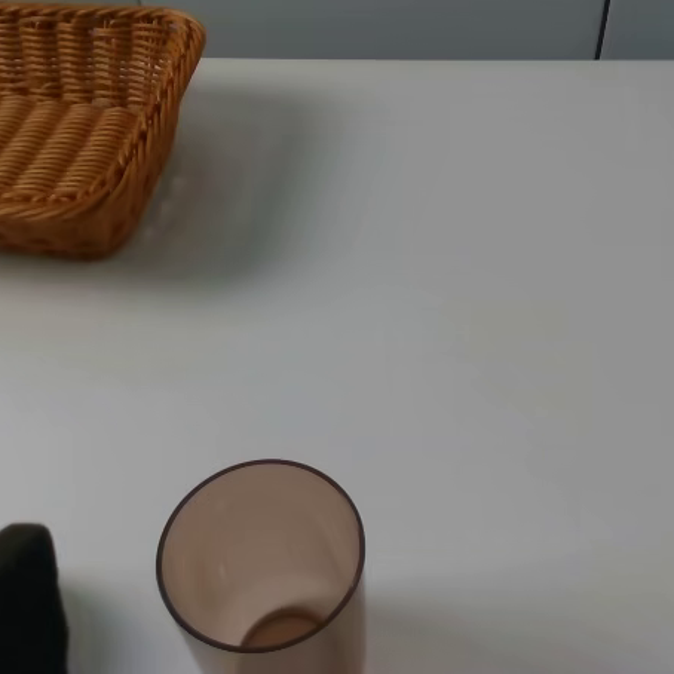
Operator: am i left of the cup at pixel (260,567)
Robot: No.
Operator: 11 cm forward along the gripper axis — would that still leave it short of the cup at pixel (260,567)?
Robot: Yes.
